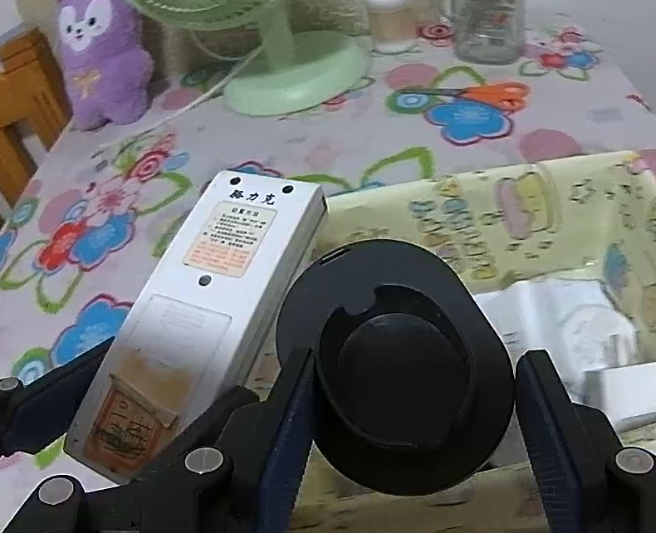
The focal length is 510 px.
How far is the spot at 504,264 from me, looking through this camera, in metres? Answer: I'd say 0.274 metres.
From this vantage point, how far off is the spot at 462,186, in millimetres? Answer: Depth: 243 millimetres.
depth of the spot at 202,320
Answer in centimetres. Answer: Around 15.3 centimetres.
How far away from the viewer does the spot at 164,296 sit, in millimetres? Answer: Maybe 161 millimetres.
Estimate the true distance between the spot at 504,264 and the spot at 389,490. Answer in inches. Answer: ~7.5 inches
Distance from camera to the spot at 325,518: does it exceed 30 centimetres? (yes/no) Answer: no
